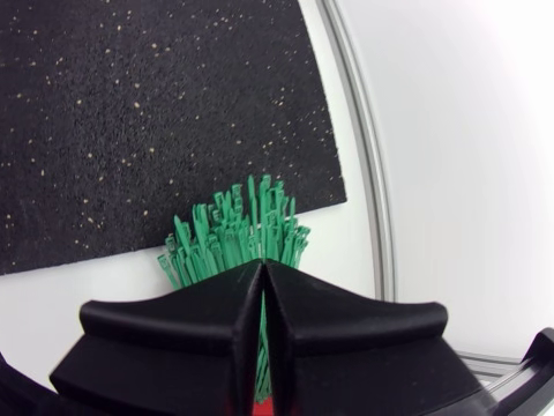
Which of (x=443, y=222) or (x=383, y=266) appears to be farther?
(x=383, y=266)

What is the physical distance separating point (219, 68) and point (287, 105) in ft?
0.403

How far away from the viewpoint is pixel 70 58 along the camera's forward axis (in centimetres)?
20.0

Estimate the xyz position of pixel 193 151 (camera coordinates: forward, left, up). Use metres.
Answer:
(0.299, 0.100, 0.067)

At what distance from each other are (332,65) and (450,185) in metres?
0.341

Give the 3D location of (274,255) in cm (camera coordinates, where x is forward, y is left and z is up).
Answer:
(26.4, 0.3, -4.9)

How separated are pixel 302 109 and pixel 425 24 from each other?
1.049 ft

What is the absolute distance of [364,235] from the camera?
510mm

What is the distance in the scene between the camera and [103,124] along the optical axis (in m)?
0.233

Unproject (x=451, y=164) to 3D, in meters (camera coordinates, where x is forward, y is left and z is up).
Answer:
(0.400, -0.322, 0.075)

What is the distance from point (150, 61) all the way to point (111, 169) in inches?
5.72

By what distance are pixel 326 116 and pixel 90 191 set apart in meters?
0.386

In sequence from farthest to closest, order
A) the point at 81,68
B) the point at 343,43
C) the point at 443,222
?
the point at 343,43 → the point at 443,222 → the point at 81,68

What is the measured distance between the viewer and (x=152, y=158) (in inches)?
10.59

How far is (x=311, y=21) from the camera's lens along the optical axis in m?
0.466

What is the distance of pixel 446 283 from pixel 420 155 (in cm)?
26.1

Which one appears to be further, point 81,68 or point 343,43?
point 343,43

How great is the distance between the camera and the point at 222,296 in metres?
0.061

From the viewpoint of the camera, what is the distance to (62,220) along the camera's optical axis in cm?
20.6

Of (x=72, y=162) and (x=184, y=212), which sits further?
(x=184, y=212)

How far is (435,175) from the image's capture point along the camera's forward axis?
0.430m

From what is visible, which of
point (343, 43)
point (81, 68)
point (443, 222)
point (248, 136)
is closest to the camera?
point (81, 68)

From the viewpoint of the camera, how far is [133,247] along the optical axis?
0.253m
